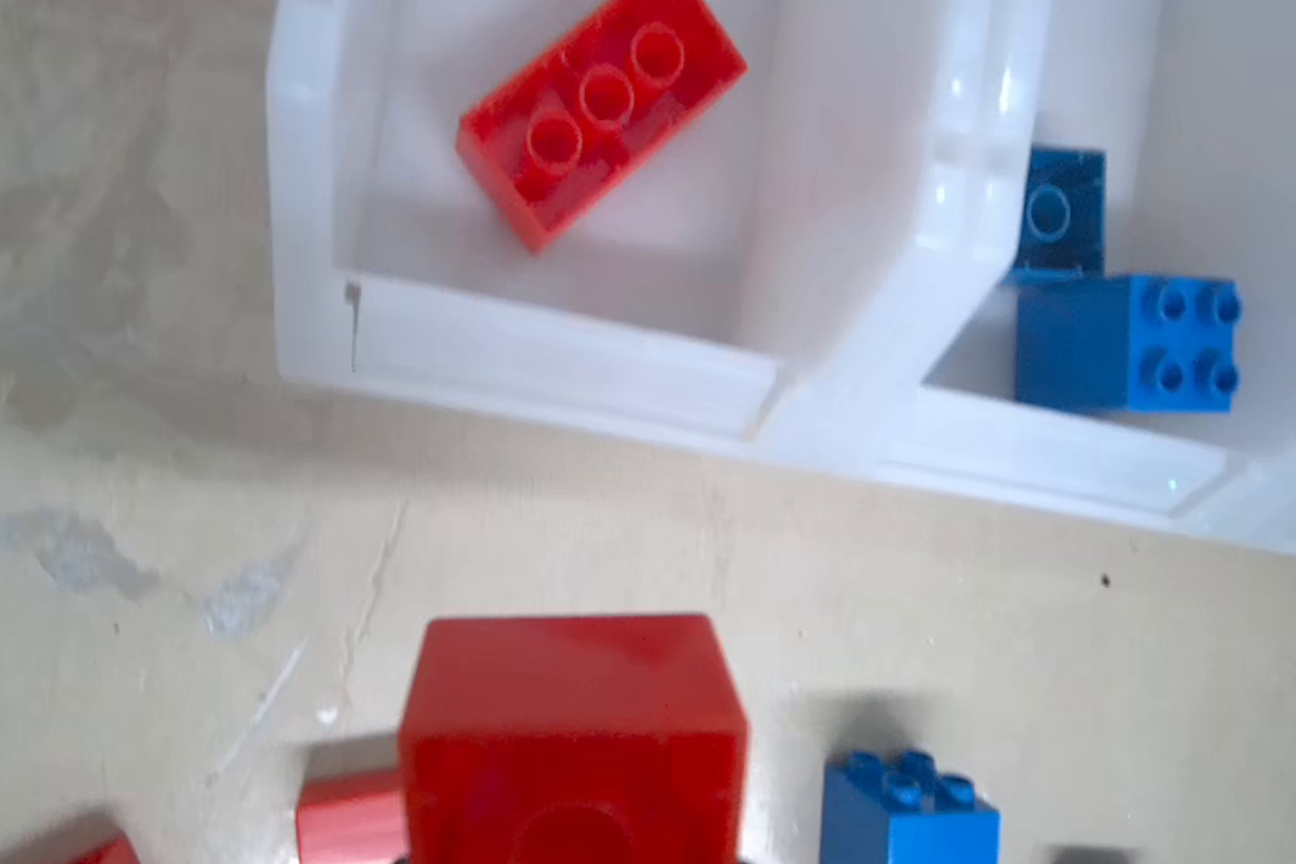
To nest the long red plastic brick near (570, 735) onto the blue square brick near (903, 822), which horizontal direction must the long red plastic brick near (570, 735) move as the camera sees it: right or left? Right.
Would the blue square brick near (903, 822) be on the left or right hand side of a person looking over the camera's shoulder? Right.
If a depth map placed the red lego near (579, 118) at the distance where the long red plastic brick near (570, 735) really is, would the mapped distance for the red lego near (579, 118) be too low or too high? Too low.
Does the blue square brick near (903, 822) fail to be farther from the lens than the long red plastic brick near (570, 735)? No.
